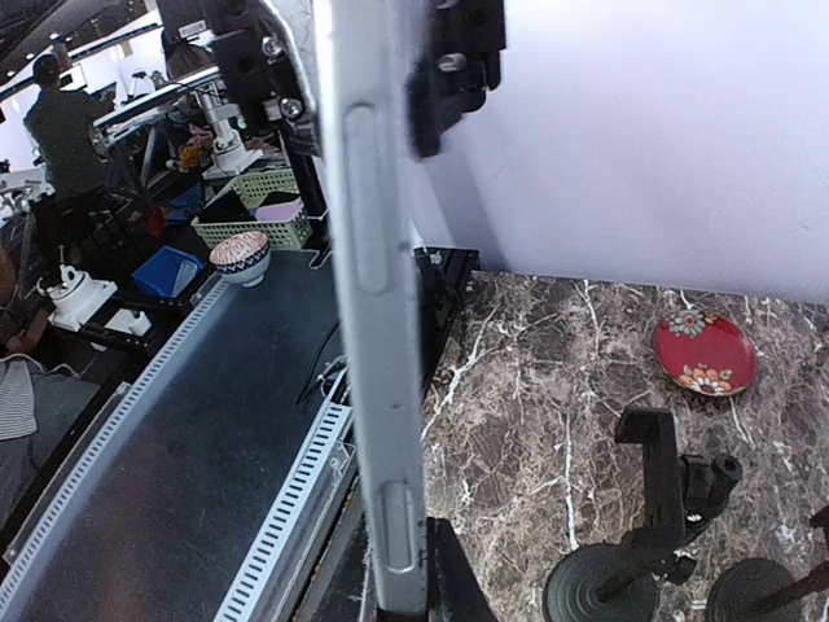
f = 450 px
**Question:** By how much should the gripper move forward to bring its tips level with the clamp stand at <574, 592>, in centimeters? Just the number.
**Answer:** 12.8

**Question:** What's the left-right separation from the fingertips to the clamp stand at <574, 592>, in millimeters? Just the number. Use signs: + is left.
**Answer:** -159

